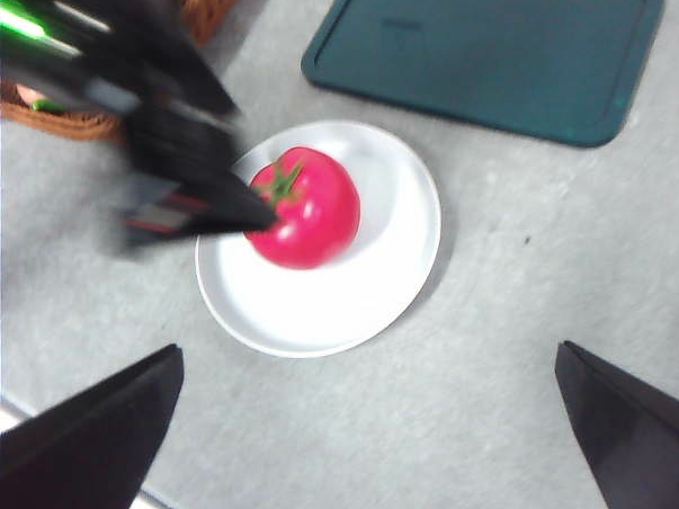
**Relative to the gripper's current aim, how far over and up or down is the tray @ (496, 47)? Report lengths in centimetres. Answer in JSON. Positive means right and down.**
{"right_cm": 10.2, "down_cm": -6.6}

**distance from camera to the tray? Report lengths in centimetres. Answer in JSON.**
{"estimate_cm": 41.0}

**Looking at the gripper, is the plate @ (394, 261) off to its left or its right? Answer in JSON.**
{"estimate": "right"}

